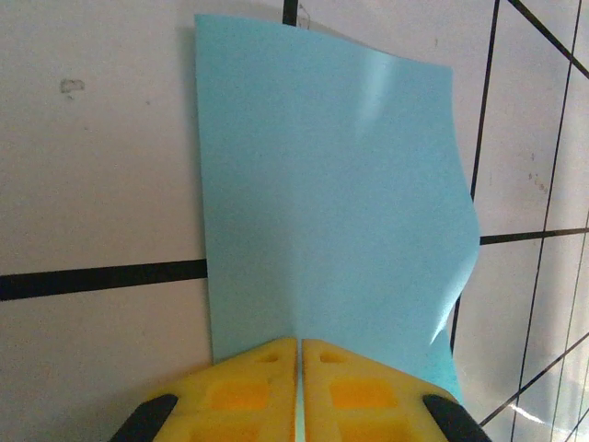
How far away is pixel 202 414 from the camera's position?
5.8cm

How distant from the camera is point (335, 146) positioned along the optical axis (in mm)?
94

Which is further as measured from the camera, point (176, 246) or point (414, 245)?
point (414, 245)

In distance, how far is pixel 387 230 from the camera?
112 mm

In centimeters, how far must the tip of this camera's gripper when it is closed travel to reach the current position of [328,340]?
1.1

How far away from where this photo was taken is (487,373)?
0.186m

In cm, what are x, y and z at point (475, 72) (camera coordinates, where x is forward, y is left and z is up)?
(13.6, -6.9, 5.7)

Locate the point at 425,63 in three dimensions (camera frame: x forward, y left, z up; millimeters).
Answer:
(115, -42, 51)

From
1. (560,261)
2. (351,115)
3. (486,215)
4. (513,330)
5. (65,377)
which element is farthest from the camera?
(560,261)

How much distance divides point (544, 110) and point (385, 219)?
14.1cm

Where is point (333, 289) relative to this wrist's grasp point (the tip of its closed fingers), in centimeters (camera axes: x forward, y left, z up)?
(0.7, -1.0, 1.6)

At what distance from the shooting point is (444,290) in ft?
0.437

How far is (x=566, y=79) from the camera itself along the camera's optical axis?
202 millimetres

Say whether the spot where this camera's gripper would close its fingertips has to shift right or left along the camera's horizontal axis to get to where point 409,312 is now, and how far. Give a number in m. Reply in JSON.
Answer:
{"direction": "right", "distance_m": 0.038}

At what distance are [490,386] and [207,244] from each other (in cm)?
18.9

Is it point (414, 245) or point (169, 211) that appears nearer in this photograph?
point (169, 211)

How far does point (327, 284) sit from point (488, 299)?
11.5 cm

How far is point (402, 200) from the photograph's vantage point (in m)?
0.115

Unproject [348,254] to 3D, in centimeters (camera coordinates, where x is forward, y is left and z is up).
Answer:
(10.2, -1.6, -0.9)

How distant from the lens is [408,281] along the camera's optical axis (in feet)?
0.395

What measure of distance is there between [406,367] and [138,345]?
0.301 ft

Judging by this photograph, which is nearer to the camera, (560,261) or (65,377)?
(65,377)

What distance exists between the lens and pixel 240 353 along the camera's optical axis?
84 mm

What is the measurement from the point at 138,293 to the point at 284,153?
4.3 cm

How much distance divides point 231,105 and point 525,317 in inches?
8.62

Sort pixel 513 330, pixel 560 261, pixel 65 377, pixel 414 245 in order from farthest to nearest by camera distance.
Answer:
1. pixel 560 261
2. pixel 513 330
3. pixel 414 245
4. pixel 65 377

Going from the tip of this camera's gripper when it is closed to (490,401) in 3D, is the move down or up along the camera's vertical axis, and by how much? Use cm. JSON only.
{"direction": "down", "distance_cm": 6.2}
